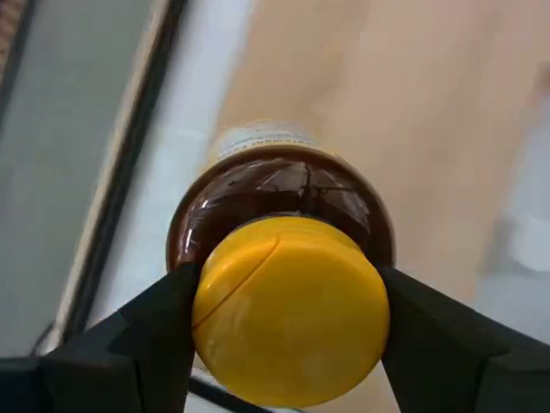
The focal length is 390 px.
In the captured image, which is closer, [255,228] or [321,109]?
[255,228]

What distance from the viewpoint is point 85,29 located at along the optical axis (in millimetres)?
1631

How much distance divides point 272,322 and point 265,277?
11 mm

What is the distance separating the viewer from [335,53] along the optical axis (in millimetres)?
288

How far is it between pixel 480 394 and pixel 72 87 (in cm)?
188.7

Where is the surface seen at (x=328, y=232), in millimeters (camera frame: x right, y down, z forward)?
(12, 6, 92)

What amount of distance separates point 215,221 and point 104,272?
1.327 feet

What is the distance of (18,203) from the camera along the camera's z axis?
1.622 meters

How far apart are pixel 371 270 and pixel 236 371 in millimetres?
39

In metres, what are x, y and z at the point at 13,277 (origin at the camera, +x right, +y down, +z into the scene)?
(-1.144, 0.311, 1.602)

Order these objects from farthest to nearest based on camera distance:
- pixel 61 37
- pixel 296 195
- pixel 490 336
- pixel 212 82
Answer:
pixel 61 37 > pixel 212 82 > pixel 296 195 > pixel 490 336

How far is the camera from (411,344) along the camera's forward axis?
0.269 feet

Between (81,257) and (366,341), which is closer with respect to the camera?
(366,341)

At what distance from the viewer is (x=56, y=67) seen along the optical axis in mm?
1639

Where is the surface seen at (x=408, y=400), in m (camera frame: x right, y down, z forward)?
(0.029, 0.042, 0.084)

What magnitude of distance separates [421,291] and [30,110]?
77.60 inches

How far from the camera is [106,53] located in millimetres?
1607

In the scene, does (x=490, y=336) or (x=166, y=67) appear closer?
(x=490, y=336)

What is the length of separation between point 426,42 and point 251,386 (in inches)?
10.47

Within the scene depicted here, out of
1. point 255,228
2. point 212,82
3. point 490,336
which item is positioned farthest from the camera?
point 212,82

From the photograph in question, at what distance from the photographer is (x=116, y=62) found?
159.7cm

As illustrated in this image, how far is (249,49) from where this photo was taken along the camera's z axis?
299mm

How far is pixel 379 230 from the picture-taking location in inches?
4.70
